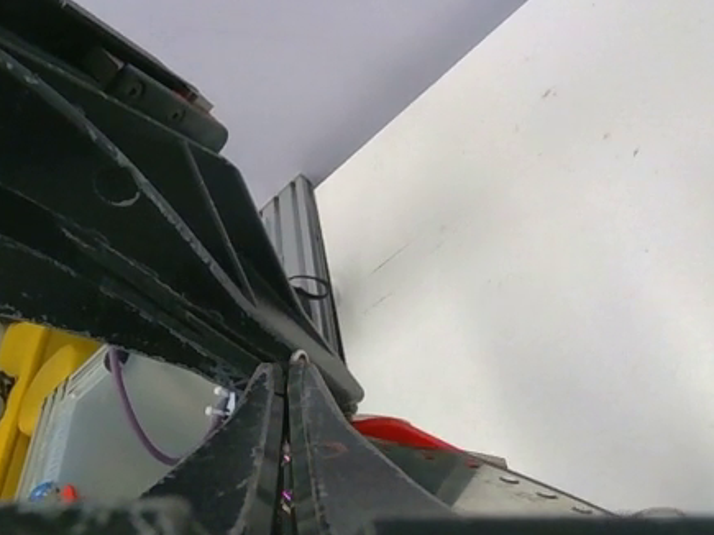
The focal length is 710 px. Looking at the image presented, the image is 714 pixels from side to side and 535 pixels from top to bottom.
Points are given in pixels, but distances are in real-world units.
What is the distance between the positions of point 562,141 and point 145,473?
522mm

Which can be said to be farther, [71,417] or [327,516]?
[71,417]

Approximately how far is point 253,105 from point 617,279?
0.494m

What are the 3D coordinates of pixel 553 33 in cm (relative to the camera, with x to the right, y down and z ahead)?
(17.7, -21.2, 66.8)

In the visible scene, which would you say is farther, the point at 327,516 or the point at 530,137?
the point at 530,137

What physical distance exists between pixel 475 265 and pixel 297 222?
28.6 centimetres

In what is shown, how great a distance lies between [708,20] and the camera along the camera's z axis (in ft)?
1.759

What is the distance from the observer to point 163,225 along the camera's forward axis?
0.473ft

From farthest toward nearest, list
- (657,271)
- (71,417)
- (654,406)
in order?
1. (71,417)
2. (657,271)
3. (654,406)

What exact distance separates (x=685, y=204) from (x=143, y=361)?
0.674 m

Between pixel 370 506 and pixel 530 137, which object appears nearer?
pixel 370 506

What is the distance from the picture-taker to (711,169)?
0.456 metres

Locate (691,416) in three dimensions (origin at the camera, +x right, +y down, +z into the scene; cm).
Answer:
(17.0, 7.6, 37.5)

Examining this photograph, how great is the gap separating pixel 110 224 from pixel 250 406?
53 millimetres

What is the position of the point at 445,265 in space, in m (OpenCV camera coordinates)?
(0.070, -0.001, 0.583)

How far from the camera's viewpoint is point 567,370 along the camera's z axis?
0.444 metres

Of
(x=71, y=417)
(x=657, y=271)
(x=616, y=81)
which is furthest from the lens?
(x=71, y=417)

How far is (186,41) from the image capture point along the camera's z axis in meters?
0.762

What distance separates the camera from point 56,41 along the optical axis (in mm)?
155

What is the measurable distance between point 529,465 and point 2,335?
3.265 meters

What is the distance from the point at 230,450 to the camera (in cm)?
9.2

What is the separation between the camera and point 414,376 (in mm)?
535

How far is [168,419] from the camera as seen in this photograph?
76.4cm
